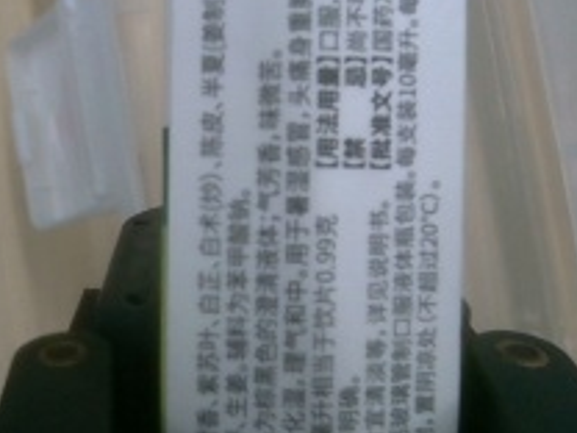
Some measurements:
1. Need the farther of pixel [439, 373] and pixel [117, 34] from the camera. Answer in a sentence.
Pixel [117, 34] lies farther out.
2. In this picture, how far from the camera is pixel [278, 409]? Report lengths in inches. Tell me briefly.
Depth: 2.6 inches.
3. Depth to pixel [62, 48], please. Report lengths in inches. Tell me briefly.
Close to 6.4 inches.
4. nearer the camera? pixel [104, 45] or pixel [434, 223]
Tell me briefly.
Pixel [434, 223], by the look of it.
